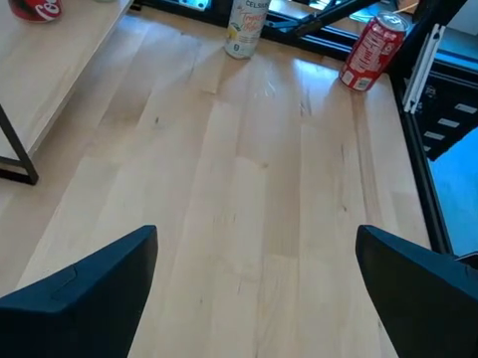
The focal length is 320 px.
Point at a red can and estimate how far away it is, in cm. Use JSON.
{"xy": [381, 39], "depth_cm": 49.1}
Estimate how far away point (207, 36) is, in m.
0.583
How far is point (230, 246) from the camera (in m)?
0.369
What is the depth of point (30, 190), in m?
0.358
